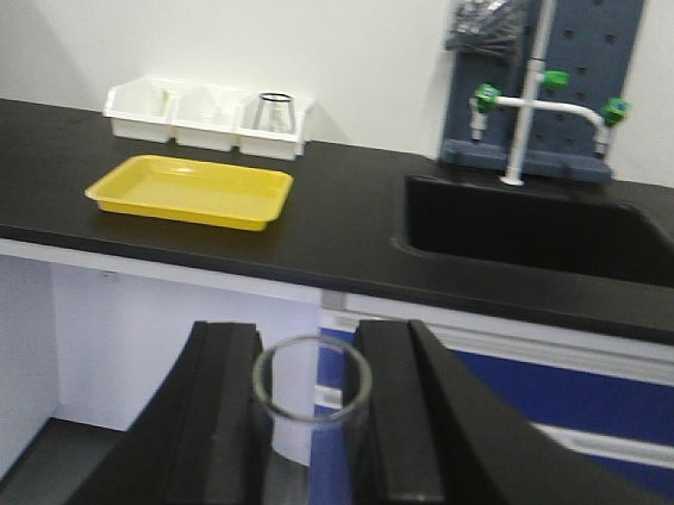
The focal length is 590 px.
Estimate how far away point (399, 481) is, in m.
0.078
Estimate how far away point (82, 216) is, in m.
0.997
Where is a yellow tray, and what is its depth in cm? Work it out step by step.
Location: (153, 186)
Edge pixels: (100, 178), (283, 203)
Span in the image = sqrt((283 - 100)**2 + (203 - 178)**2) = 185 px
True span ~ 33.9 cm
Distance = focal length * true span / span in the image = 590 * 33.9 / 185 = 108.1 cm
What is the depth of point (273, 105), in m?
1.433
